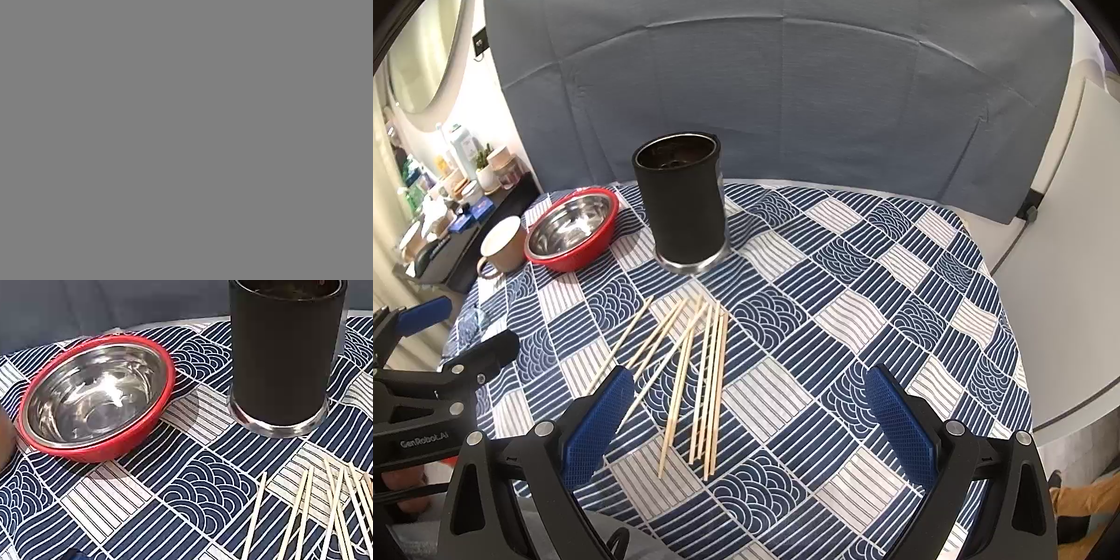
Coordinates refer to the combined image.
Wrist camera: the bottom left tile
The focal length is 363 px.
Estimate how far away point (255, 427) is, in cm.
39.4
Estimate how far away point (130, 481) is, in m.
0.36
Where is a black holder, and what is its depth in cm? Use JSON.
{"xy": [287, 349], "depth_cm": 30.7}
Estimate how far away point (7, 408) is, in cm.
43.7
